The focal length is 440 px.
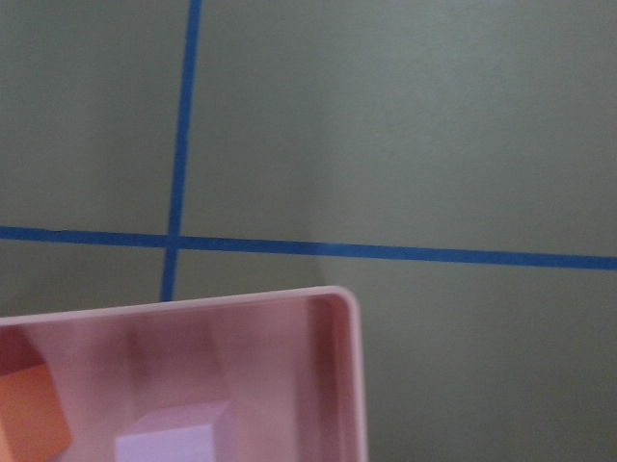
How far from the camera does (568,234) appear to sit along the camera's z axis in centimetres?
35.1

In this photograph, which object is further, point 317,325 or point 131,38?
point 131,38

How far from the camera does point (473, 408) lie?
1.117 ft

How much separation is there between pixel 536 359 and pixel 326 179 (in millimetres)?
215

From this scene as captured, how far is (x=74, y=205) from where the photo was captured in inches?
14.01

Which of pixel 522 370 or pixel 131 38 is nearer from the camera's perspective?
pixel 522 370

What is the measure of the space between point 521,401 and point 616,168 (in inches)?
7.88

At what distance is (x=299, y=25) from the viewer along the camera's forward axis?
367 millimetres

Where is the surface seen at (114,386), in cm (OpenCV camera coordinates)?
(-14.9, 12.1, 34.1)

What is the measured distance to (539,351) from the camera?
13.53 inches

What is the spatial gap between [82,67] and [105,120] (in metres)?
0.05

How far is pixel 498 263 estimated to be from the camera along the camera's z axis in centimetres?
34.9

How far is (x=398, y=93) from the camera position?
361mm

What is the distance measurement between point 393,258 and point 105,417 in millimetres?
253

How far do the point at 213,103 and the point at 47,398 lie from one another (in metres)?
0.26

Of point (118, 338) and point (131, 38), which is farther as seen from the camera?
point (131, 38)

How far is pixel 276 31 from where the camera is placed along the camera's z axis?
367mm

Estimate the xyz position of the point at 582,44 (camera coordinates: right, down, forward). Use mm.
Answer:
(226, -152, 364)

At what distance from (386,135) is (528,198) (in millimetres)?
124

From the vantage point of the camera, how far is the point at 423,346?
1.130ft

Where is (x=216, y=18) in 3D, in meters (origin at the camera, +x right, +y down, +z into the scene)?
(-0.076, -0.175, 0.368)
